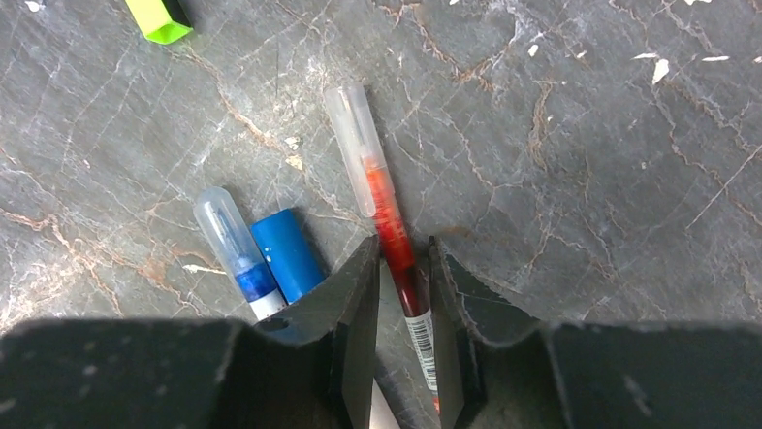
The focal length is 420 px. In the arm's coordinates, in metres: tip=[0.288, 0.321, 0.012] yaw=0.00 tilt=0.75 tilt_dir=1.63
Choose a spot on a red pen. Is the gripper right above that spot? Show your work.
Red pen: pixel (383, 211)
Where the gripper would land: (404, 244)
Error right in the image ≈ -0.007 m
Error up in the image ≈ 0.012 m
Image right, in the arm's axes = (cos(yaw), sin(yaw)) = (cos(0.00), sin(0.00)) = (1.000, 0.000)
Image up, in the arm's axes = (-sin(yaw), cos(yaw)) = (0.000, 1.000)
Move = error right × image right + error up × image up = -0.007 × (1.000, 0.000) + 0.012 × (0.000, 1.000) = (-0.007, 0.012) m
Target = tip + move = (0.288, 0.321) + (-0.007, 0.012) = (0.281, 0.333) m
Distance to move = √((-0.007)² + 0.012²) = 0.014 m
Lined up (within 0.02 m)? 0.014 < 0.02, so yes
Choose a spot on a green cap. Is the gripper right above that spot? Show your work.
Green cap: pixel (150, 2)
Where the gripper would land: (404, 244)
Error right in the image ≈ -0.082 m
Error up in the image ≈ 0.081 m
Image right, in the arm's axes = (cos(yaw), sin(yaw)) = (cos(0.00), sin(0.00)) = (1.000, 0.000)
Image up, in the arm's axes = (-sin(yaw), cos(yaw)) = (0.000, 1.000)
Move = error right × image right + error up × image up = -0.082 × (1.000, 0.000) + 0.081 × (0.000, 1.000) = (-0.082, 0.081) m
Target = tip + move = (0.288, 0.321) + (-0.082, 0.081) = (0.206, 0.402) m
Distance to move = √((-0.082)² + 0.081²) = 0.115 m
Lined up (within 0.02 m)? 0.115 ≥ 0.02, so no
